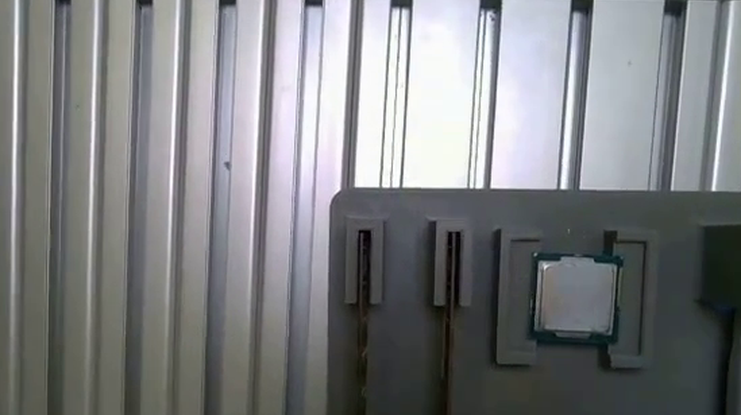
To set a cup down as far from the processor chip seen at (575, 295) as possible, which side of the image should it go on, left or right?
left

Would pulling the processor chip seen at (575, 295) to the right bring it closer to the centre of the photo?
no

